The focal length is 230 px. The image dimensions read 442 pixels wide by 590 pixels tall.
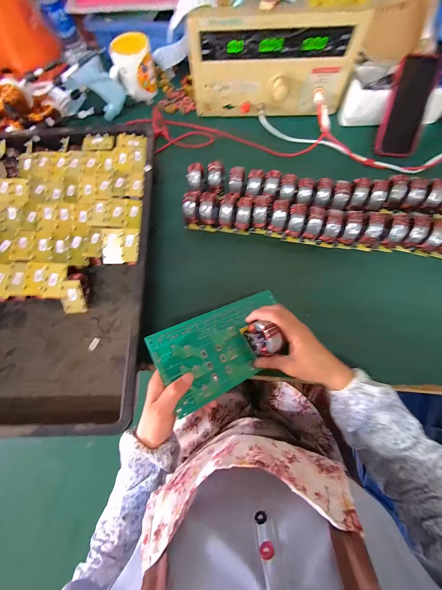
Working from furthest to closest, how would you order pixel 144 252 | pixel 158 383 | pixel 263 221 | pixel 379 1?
1. pixel 379 1
2. pixel 263 221
3. pixel 144 252
4. pixel 158 383

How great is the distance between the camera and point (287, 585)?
158 millimetres

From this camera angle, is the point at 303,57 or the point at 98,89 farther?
the point at 98,89

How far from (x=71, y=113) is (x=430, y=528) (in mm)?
930

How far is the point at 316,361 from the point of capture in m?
0.316

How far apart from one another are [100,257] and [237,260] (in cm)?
28.9

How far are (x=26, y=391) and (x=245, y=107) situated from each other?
71.2cm

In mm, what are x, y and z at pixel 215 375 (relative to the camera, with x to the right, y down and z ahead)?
(-8, 114, 322)

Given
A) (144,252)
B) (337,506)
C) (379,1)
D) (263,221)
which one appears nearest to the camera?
(337,506)

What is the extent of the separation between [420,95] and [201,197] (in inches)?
19.56

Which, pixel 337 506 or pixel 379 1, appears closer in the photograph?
pixel 337 506

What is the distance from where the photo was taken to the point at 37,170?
0.442 m

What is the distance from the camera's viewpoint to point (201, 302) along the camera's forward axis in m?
0.544

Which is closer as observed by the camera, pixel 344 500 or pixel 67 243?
pixel 344 500

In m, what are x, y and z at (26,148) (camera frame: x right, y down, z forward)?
(-0.397, -0.298, 0.462)

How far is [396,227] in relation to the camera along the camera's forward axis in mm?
385

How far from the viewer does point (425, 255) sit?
0.432 m

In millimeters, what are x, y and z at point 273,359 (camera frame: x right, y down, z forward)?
(78, 95, 334)

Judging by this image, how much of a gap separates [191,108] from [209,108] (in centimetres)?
5.3

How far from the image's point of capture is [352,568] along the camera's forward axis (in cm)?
15.9

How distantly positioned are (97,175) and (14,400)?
41.7 centimetres

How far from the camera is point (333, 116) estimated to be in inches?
21.07

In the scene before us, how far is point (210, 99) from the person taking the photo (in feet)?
1.670
